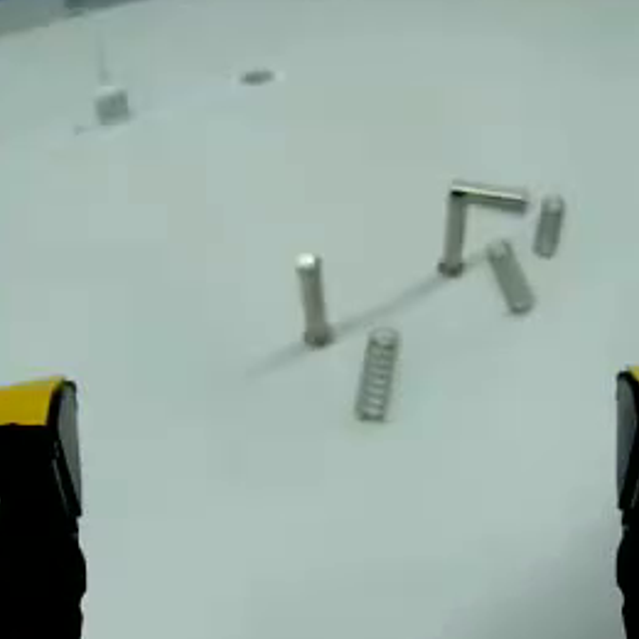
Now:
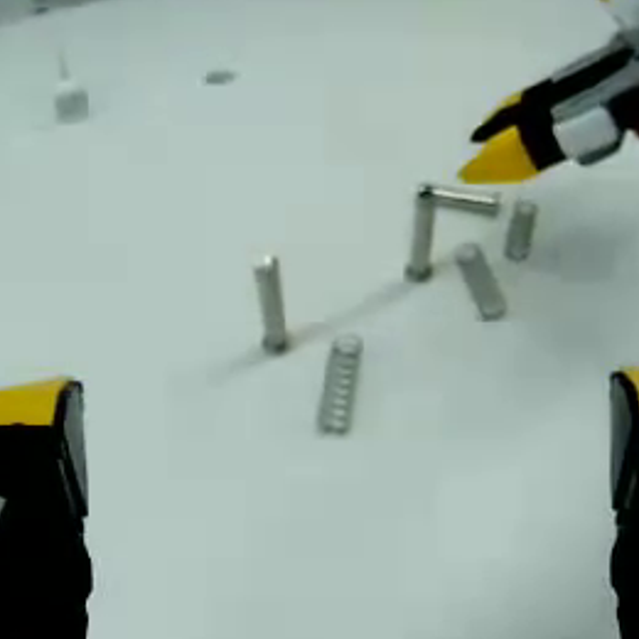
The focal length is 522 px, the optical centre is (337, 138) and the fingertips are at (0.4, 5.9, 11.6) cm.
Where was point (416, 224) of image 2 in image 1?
[449, 222]
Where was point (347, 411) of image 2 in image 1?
[383, 401]
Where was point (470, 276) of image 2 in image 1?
[500, 271]
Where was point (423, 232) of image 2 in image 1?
[456, 229]
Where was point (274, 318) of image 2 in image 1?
[315, 313]
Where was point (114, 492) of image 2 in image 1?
[154, 483]
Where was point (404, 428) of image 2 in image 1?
[437, 419]
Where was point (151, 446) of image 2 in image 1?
[192, 437]
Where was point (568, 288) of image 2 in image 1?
[594, 282]
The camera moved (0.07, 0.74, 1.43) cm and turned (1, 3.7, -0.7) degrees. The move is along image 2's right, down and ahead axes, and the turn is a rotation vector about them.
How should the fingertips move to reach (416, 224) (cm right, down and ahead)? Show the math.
Match in image 1: (449, 222)
Lens distortion: small
With the camera's turn undone = (449, 222) rotated by (-1, -3.7, 0.7) degrees = (413, 231)
Parallax in y = 231 - 224 = 7 px, too small to triangulate
Depth ≈ 28.2 cm
Right of the camera ≈ 4.4 cm
Down from the camera ≈ 4.8 cm
From the fingertips = (right, down, depth) - fingertips = (4.4, 4.8, 28.2) - (0.4, 5.9, 11.6) = (4.0, -1.1, 16.6) cm
Would the fingertips close on that exact spot? no
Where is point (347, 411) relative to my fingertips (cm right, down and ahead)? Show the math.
Match in image 1: (383, 401)
Lens distortion: too large to triangulate
Depth ≈ 21.8 cm
Right of the camera ≈ 0.5 cm
Down from the camera ≈ 12.7 cm
From the fingertips = (right, down, depth) - fingertips = (0.5, 12.7, 21.8) - (0.4, 5.9, 11.6) = (0.1, 6.8, 10.2) cm
Would the fingertips close on that exact spot? no
